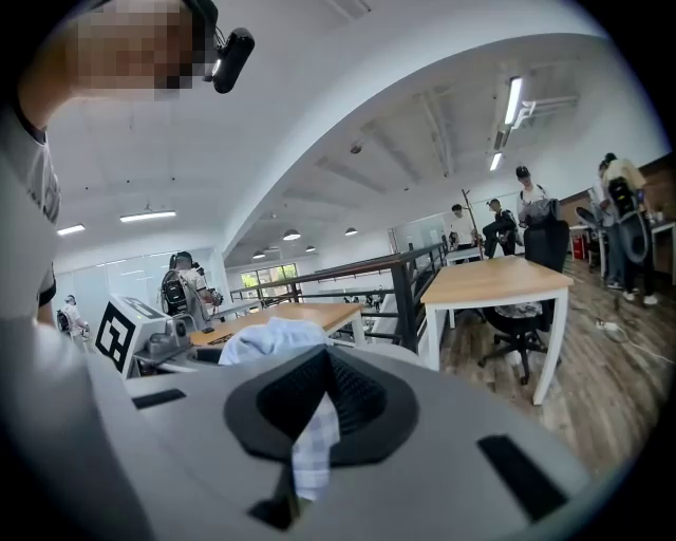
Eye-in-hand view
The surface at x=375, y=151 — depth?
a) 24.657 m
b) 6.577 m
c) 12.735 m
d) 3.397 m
d)
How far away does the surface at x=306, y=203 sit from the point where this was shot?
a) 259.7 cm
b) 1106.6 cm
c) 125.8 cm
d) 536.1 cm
d)
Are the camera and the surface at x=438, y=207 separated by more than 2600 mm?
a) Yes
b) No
a)
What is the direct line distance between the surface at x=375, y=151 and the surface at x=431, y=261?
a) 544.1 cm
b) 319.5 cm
b)
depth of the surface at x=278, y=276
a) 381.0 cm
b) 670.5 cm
b)
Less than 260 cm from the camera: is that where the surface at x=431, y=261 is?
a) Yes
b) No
a)
